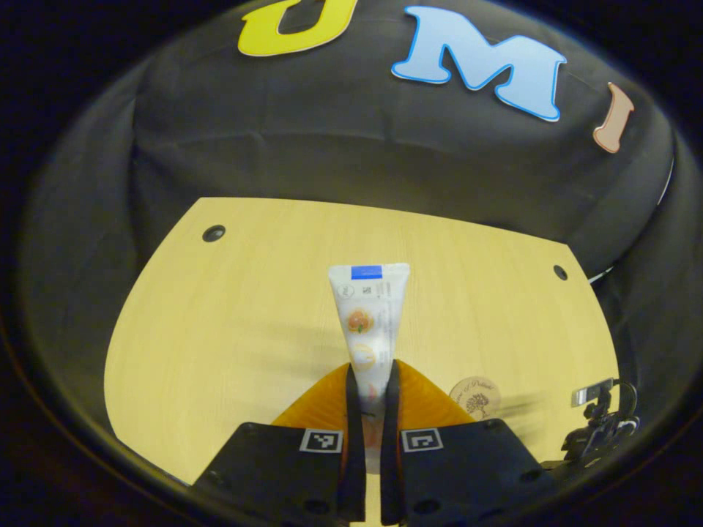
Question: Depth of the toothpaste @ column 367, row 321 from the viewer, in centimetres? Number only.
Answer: 12

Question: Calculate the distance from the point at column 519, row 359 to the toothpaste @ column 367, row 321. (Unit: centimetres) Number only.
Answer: 42

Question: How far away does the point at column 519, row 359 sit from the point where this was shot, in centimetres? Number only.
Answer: 33

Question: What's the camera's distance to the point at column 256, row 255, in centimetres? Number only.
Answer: 48

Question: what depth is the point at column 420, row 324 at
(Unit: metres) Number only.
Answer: 0.39

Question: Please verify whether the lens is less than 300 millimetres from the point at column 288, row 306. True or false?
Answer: False

